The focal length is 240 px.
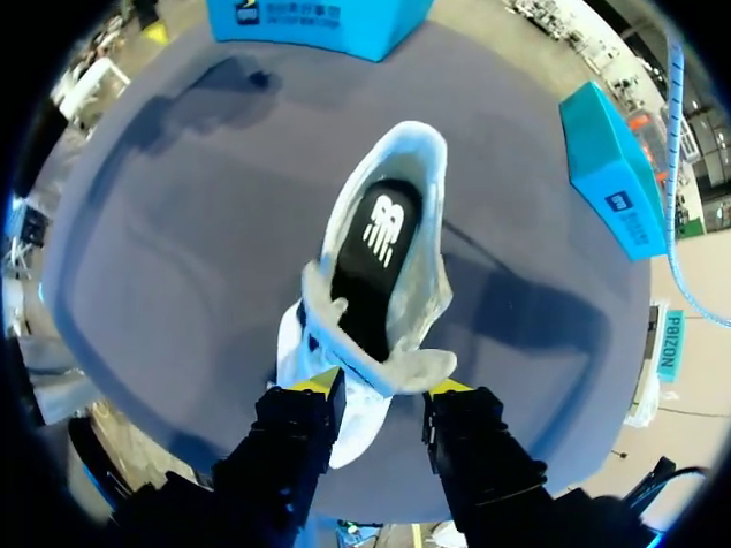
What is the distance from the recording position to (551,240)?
0.29m

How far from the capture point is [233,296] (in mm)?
218

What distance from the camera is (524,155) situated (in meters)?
0.30

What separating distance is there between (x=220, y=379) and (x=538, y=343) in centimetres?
40.1

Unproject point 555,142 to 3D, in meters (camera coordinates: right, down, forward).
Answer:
(0.380, -0.275, 0.325)

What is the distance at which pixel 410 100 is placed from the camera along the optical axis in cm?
27.4

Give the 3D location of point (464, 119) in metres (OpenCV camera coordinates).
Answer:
(0.143, -0.233, 0.286)

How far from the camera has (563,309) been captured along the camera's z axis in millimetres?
281

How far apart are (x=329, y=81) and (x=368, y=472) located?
510mm

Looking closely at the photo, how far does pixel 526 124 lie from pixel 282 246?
462mm

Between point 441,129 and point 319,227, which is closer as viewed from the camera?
point 319,227

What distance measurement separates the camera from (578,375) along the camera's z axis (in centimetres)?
27.8

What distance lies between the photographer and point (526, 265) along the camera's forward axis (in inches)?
10.80

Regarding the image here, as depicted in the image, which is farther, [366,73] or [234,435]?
[366,73]

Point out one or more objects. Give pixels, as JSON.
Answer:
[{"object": "white sneaker", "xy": [425, 290]}, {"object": "tongue", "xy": [388, 367]}]

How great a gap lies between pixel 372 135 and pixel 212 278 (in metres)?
0.24

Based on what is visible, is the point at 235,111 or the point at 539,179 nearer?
the point at 235,111

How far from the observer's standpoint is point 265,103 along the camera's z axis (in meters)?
0.24
